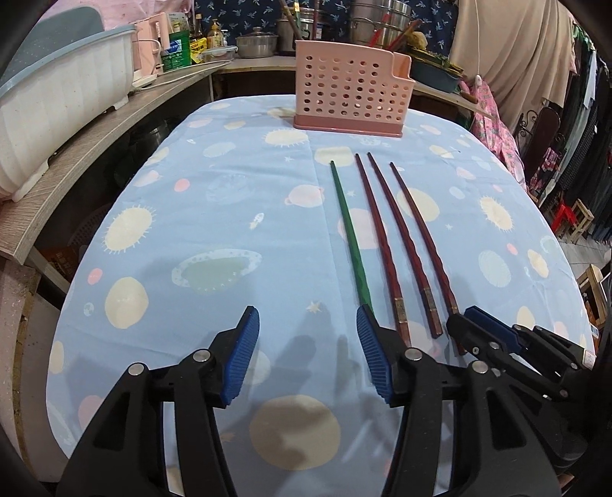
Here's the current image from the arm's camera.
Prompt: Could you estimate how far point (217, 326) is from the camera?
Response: ~0.148 m

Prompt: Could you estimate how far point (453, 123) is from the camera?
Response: ~0.470 m

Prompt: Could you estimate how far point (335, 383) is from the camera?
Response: ~0.129 m

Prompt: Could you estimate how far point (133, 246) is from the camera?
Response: ~0.182 m

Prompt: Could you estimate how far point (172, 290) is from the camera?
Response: ~0.160 m

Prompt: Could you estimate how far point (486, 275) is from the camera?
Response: ~0.182 m

